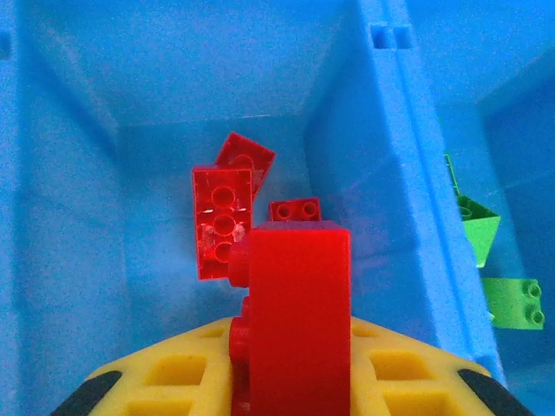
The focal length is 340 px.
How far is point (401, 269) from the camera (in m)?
0.13
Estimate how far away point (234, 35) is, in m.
0.16
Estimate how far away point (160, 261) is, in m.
0.21
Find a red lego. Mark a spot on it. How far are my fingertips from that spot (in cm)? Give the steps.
Where the fingertips would meet: at (286, 336), depth ≈ 9.3 cm
Red lego: at (239, 152), depth ≈ 21.3 cm
Ahead = object depth - fingertip depth = 21.3 - 9.3 = 12.0 cm
Right of the fingertips ≈ -2.8 cm
Down from the fingertips ≈ -7.0 cm
Total distance = √(ahead² + right² + down²) = √(12.0² + (-2.8)² + (-7.0)²) = 14.2 cm
